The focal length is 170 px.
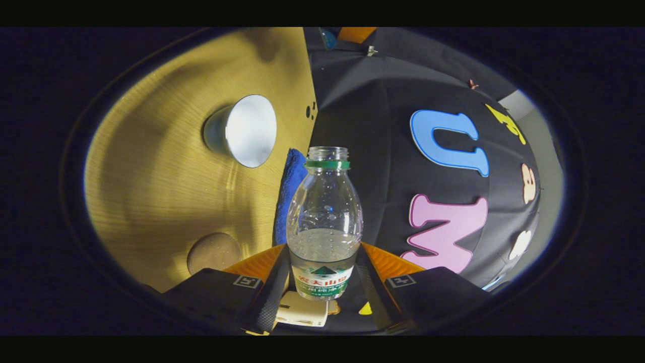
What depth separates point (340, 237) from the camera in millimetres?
116

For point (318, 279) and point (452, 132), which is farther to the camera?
point (452, 132)

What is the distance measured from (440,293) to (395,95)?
74.5 centimetres

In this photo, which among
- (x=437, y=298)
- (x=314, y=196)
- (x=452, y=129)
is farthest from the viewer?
(x=452, y=129)

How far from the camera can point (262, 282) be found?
3.09 inches

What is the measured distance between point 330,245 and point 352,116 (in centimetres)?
64.5

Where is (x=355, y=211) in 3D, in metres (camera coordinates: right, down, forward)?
(0.026, 0.012, 0.121)

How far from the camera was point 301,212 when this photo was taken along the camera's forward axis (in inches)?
4.64

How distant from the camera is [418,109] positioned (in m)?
0.50

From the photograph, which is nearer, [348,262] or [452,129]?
[348,262]

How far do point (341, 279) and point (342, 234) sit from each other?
0.05 meters

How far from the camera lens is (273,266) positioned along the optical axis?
0.10 m

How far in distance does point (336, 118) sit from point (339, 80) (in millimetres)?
215

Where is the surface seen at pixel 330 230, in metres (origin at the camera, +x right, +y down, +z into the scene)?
(0.008, 0.026, 0.114)

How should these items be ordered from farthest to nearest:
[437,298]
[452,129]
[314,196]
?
1. [452,129]
2. [314,196]
3. [437,298]

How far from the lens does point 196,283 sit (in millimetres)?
59

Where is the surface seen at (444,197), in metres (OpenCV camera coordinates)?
(0.500, 0.002, 0.529)

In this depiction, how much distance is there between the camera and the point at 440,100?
1.454ft

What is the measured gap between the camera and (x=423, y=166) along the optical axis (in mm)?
546

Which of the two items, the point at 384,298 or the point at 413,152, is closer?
the point at 384,298

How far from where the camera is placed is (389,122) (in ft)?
1.82

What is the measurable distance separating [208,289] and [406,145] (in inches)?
27.46

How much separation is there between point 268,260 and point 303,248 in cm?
2.9
